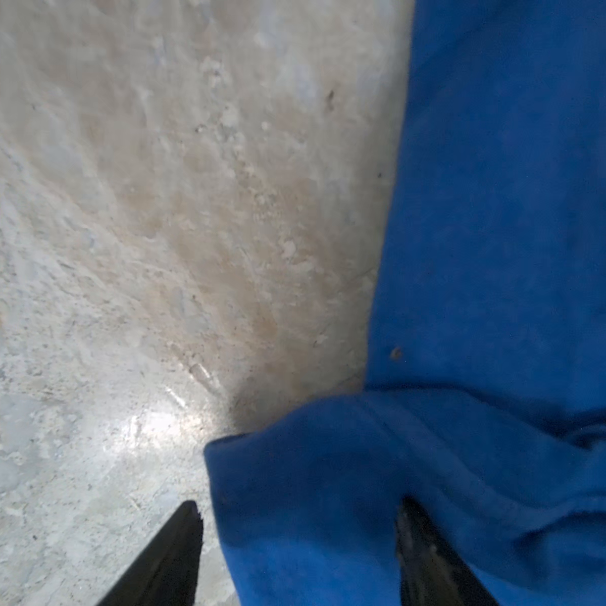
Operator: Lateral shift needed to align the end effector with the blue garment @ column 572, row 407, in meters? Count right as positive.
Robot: +0.075
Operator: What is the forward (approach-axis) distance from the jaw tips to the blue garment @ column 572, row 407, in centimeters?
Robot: 0.8
